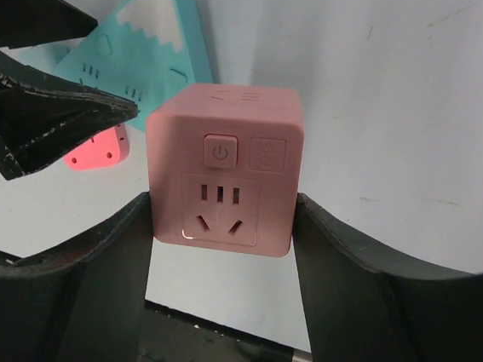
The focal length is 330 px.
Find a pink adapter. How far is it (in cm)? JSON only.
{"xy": [226, 142], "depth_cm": 11.9}
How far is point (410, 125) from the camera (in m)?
0.249
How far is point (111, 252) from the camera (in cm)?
8.8
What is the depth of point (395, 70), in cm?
24.2
